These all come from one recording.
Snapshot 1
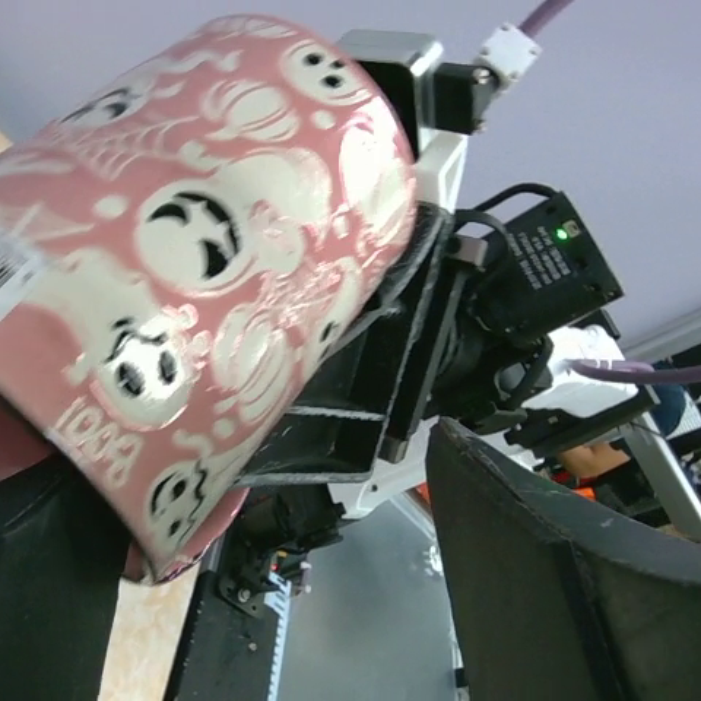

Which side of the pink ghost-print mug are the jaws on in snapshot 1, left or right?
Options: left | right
right

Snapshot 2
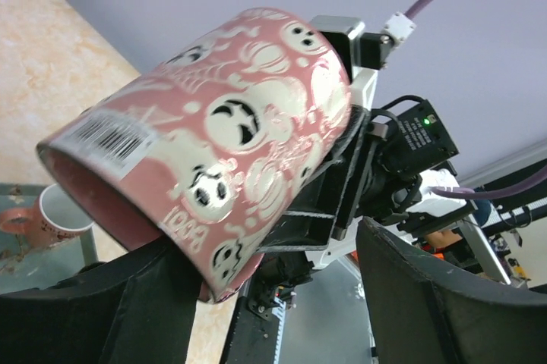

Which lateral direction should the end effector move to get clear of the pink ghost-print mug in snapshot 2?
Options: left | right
right

